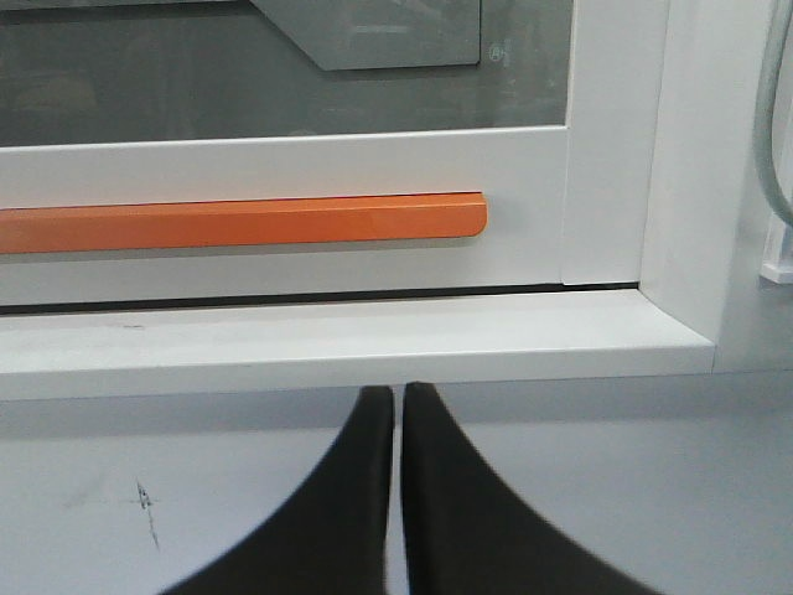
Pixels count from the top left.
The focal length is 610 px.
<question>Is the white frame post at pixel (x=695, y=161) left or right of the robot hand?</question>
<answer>right</answer>
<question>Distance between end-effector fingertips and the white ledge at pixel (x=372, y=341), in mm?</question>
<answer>approximately 264 mm</answer>
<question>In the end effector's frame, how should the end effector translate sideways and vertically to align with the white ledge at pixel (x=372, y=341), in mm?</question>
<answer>left 13 mm, then down 104 mm</answer>
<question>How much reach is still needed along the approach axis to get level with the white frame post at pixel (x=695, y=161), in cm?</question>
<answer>approximately 27.3 cm</answer>
